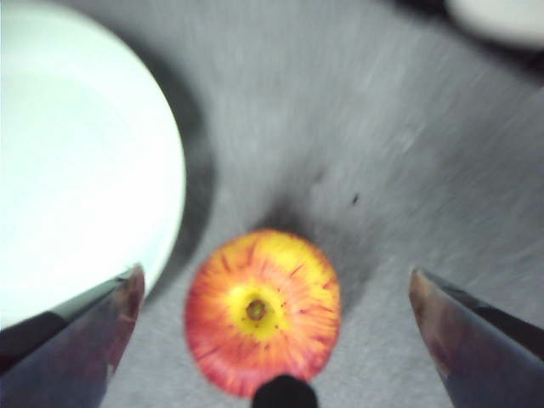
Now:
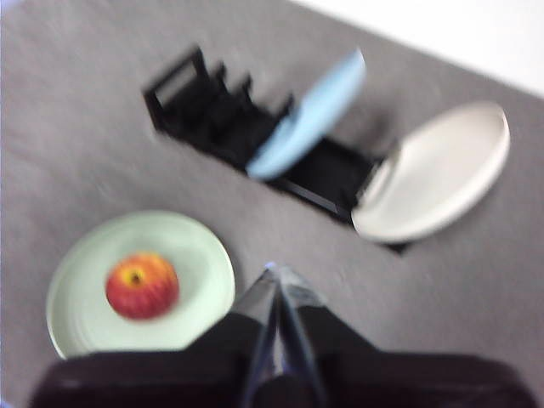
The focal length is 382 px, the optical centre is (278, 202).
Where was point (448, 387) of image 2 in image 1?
on the gripper
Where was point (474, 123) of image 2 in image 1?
out of view
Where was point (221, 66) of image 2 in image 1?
out of view
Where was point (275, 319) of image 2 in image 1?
on the gripper
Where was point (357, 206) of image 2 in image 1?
out of view
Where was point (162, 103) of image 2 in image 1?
out of view
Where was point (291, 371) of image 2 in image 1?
on the gripper
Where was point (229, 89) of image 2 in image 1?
out of view
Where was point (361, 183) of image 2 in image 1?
out of view
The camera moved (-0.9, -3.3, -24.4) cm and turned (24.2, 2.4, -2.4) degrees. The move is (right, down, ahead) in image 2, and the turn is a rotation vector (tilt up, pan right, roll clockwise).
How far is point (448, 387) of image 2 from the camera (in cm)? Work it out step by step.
Match in image 1: it moves with the camera, so can't triangulate
Depth ≈ 5.3 cm
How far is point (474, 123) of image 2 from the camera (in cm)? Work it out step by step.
Match in image 1: out of view, so can't triangulate
Depth ≈ 41.9 cm
